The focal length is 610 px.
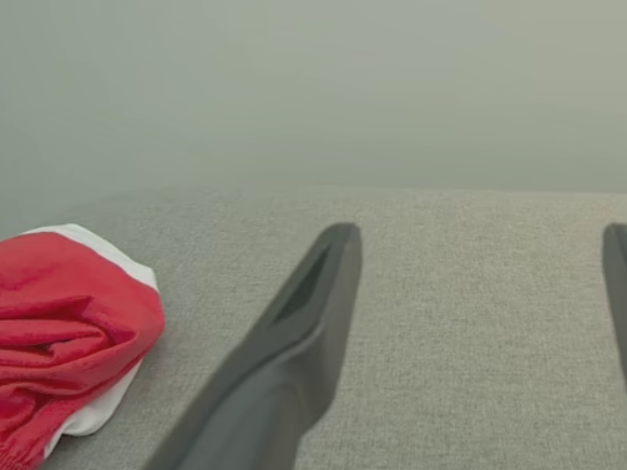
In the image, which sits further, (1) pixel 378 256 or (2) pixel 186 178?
(2) pixel 186 178

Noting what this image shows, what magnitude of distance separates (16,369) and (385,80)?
1.864ft

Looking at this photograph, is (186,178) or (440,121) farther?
(186,178)

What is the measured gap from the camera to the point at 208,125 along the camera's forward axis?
32.52 inches

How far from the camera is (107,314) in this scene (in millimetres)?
305

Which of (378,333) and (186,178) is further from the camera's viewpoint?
(186,178)

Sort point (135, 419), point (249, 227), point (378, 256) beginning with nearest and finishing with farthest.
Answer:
point (135, 419) < point (378, 256) < point (249, 227)

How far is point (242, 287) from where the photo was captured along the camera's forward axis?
0.39m

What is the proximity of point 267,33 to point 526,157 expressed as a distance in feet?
1.18

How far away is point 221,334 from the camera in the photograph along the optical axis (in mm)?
353

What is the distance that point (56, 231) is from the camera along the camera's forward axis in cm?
37.1

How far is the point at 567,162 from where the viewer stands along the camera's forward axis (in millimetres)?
753

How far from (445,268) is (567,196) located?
16.5 cm

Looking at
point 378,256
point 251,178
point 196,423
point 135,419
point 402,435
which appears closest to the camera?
point 196,423

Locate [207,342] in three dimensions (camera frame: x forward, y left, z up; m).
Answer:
(0.349, 0.054, -0.057)

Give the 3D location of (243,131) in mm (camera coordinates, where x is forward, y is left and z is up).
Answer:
(822, 86, 135)

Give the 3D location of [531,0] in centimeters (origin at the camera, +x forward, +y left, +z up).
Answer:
(66.4, -25.2, 27.6)

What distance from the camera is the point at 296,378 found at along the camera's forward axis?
81 mm

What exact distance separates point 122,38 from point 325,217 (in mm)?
460

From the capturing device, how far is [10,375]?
0.924 feet

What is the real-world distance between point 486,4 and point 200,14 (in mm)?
340

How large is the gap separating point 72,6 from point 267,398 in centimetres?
81.1

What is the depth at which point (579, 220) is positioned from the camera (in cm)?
43.3
